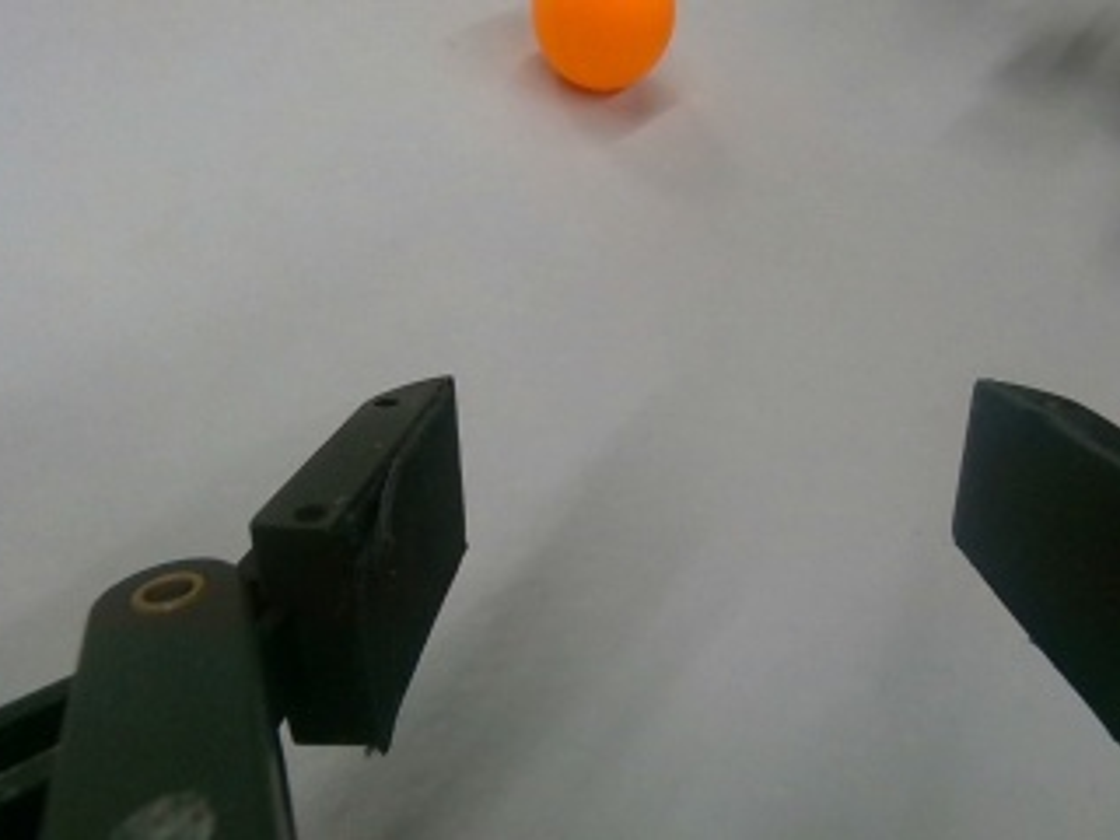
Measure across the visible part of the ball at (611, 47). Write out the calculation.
Actual size ≈ 3.5 cm
Opposite edges: (540, 47), (666, 47)
Size in the image = 666 − 540 = 126 px
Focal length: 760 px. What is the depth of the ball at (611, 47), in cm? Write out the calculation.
Depth = focal length × actual size ÷ size in the image = 760 × 3.5 ÷ 126 = 21.1 cm
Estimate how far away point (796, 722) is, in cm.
14.0
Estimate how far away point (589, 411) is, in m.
0.17
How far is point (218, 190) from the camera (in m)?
0.17
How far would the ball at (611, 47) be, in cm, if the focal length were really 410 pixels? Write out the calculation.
Depth = focal length × actual size ÷ size in the image = 410 × 3.5 ÷ 126 = 11.4 cm
